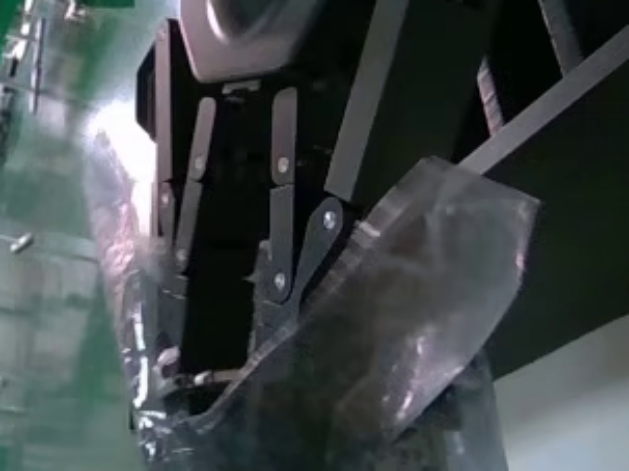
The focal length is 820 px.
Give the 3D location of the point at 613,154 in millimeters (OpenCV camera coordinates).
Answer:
(108, -28, 325)

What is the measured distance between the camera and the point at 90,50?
4977mm

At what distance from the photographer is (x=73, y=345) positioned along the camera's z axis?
387.0 cm

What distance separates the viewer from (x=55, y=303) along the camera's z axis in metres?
4.359

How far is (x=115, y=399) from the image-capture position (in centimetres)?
321.7

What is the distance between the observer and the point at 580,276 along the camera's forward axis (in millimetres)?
401

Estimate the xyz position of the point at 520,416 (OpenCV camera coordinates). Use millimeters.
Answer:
(115, 103, 476)

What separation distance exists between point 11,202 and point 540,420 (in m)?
6.118

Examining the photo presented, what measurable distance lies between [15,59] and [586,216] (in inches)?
269.49

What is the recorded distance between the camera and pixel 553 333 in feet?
1.471

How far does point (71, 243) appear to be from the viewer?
14.198 ft

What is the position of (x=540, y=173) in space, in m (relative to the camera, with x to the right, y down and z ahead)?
(0.083, -0.022, 0.329)

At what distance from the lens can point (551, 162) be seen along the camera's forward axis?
12.78 inches

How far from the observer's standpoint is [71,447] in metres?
3.544
